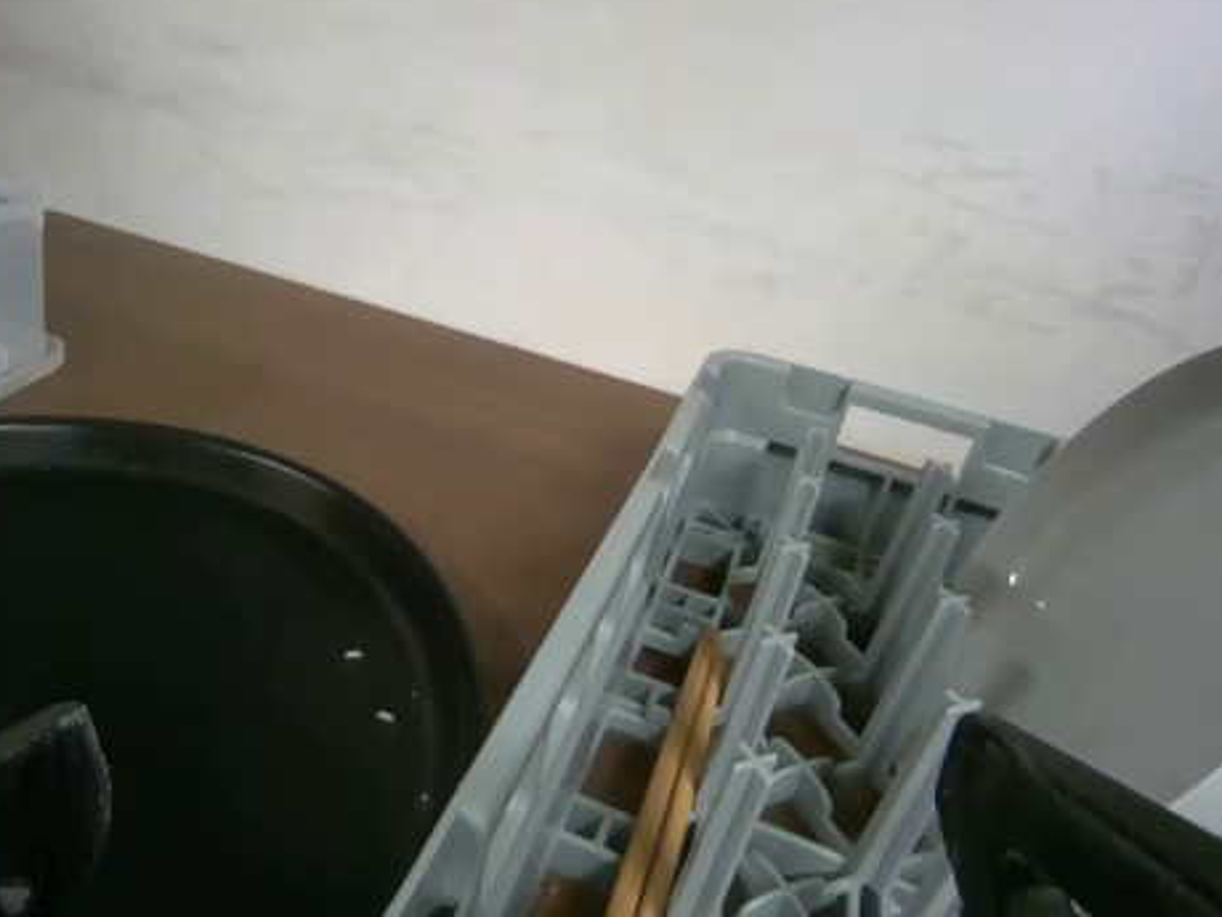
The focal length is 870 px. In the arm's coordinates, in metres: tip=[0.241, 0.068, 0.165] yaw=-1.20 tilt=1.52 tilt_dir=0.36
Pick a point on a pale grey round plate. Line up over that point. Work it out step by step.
Pale grey round plate: pixel (1164, 647)
Spot straight below the gripper: below the picture
Error right in the picture: about 0.208 m
Error up in the picture: about 0.130 m
Picture right, in the arm's axes = (cos(yaw), sin(yaw)) = (cos(-1.20), sin(-1.20)) = (0.362, -0.932)
Picture up, in the arm's axes = (-sin(yaw), cos(yaw)) = (0.932, 0.362)
Move = error right * picture right + error up * picture up = 0.208 * (0.362, -0.932) + 0.130 * (0.932, 0.362) = (0.196, -0.147) m
New position = tip + move = (0.241, 0.068) + (0.196, -0.147) = (0.437, -0.079) m
Length of the move = sqrt(0.196^2 + (-0.147)^2) = 0.245 m
Lined up before moving (within 0.02 m)? 0.245 >= 0.02, so no
